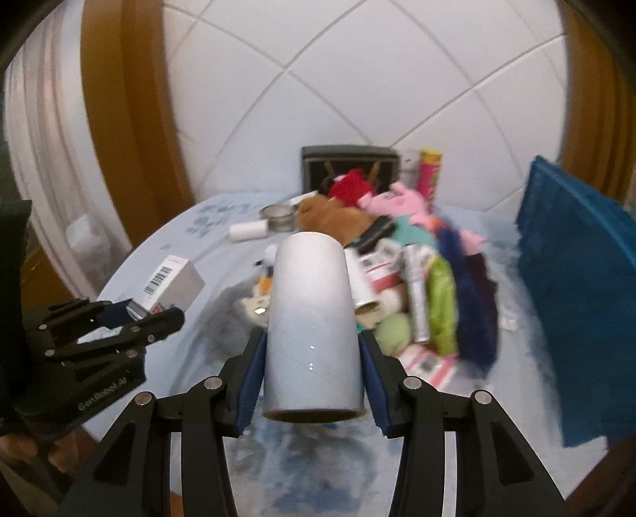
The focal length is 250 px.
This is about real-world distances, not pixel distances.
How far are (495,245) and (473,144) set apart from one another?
347 mm

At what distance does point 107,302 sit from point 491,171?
1.001 m

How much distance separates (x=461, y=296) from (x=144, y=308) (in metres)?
0.421

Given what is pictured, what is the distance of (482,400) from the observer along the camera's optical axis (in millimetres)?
60

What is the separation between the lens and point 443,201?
76.4cm

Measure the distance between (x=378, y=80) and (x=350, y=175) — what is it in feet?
1.121

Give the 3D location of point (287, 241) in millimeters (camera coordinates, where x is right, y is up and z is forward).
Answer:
(-14, 18, 140)

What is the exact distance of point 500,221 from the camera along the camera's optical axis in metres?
0.671

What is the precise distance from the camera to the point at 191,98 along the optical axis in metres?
0.636

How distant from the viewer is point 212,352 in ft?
1.166

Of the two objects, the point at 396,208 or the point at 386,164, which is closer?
the point at 396,208

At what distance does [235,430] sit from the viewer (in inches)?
2.50

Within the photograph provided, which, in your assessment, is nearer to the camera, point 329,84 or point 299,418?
point 299,418

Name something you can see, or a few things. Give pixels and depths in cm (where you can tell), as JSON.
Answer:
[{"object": "white paper roll", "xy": [312, 322], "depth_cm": 10.4}, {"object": "blue crate", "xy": [576, 275]}, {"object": "box", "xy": [171, 284], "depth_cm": 15.2}]

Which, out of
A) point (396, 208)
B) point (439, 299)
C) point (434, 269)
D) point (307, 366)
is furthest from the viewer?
point (396, 208)

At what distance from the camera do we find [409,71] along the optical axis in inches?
19.71

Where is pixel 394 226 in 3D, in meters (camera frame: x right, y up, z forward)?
(0.159, 0.088, 0.449)

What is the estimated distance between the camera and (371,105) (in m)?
0.606
